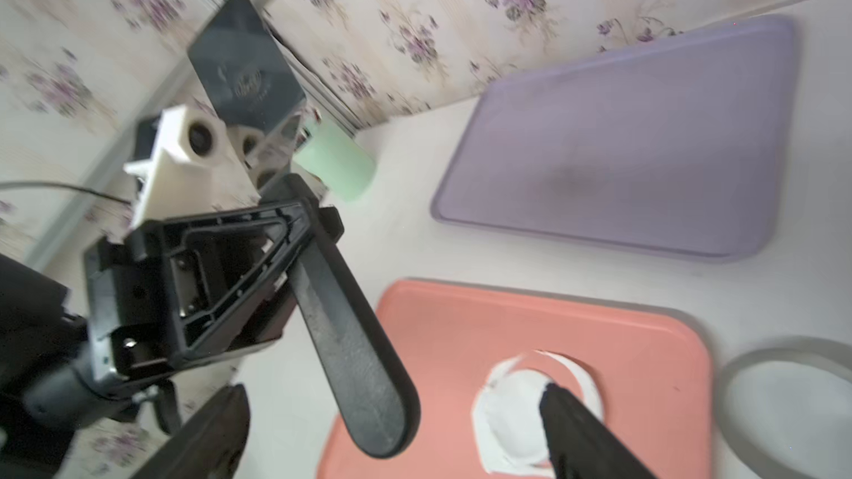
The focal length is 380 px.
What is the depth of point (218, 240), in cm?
19.6
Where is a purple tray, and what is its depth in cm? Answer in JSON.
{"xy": [625, 149], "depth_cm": 42.6}
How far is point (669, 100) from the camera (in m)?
0.420
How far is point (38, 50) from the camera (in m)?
0.627
